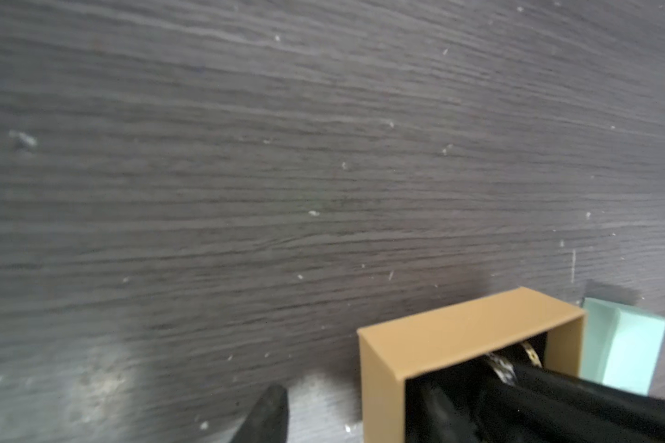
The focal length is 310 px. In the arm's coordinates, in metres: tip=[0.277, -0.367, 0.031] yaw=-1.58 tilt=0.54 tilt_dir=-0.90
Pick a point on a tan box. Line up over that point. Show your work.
Tan box: at (395, 350)
Going straight down, the gripper lands at: (331, 378)
Error right in the image ~ 0.010 m
Error up in the image ~ 0.019 m
Image right, in the arm's axes = (cos(yaw), sin(yaw)) = (cos(-1.58), sin(-1.58)) = (-0.009, -1.000)
Image up, in the arm's axes = (-sin(yaw), cos(yaw)) = (1.000, -0.009)
Move = error right * image right + error up * image up = 0.010 * (-0.009, -1.000) + 0.019 * (1.000, -0.009) = (0.019, -0.010) m
Goal = tip + move = (0.277, -0.367) + (0.019, -0.010) = (0.296, -0.377) m
Distance to move = sqrt(0.019**2 + (-0.010)**2) = 0.021 m
Lined up already (within 0.02 m)? 0.021 >= 0.02, so no
